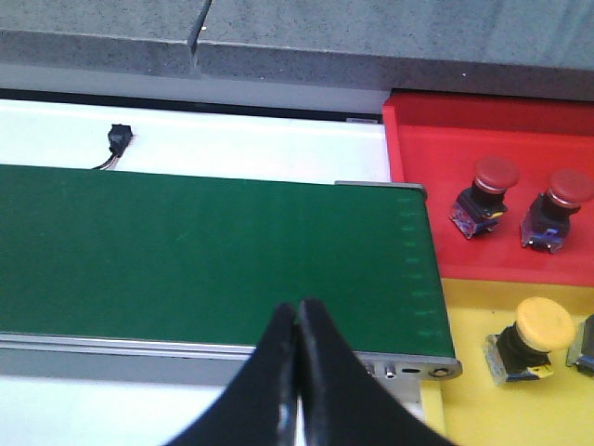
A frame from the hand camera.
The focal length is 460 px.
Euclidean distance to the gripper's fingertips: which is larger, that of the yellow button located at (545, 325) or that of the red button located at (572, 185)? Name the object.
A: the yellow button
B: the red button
B
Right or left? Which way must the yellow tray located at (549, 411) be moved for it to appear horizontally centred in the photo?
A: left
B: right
A
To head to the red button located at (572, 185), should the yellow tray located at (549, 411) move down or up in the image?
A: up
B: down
A
